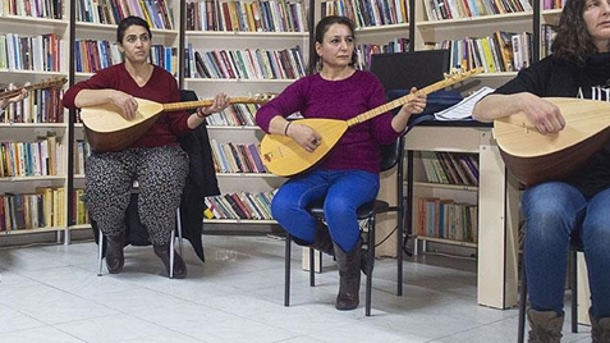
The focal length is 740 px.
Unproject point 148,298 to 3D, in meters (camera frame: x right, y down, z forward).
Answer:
(-0.61, 0.50, 2.88)

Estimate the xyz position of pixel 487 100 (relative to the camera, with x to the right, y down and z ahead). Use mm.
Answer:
(544, -216, 2301)

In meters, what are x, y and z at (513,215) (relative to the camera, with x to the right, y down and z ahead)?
(0.77, 0.16, 2.91)

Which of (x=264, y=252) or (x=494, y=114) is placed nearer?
(x=494, y=114)

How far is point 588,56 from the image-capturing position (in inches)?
91.7

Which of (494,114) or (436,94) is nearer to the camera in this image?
(494,114)

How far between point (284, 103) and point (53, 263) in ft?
4.77

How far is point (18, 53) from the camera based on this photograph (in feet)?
13.1

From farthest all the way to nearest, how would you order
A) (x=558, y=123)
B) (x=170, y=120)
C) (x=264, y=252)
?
(x=264, y=252)
(x=170, y=120)
(x=558, y=123)

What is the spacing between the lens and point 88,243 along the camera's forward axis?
13.7 feet

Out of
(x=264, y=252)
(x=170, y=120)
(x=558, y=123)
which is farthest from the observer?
(x=264, y=252)

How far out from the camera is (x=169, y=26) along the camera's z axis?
4.59m

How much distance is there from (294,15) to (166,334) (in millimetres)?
2783

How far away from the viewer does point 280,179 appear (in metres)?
4.71

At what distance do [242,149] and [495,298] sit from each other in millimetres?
2113

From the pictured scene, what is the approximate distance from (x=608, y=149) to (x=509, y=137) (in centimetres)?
29

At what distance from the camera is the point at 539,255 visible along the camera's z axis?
2.14m

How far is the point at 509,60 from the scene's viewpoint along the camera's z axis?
3959 millimetres

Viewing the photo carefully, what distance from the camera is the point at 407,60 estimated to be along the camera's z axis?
3791mm

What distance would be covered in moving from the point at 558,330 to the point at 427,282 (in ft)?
4.14

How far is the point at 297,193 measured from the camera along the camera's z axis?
110 inches

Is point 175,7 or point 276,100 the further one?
point 175,7

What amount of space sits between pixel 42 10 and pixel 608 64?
3.03 m
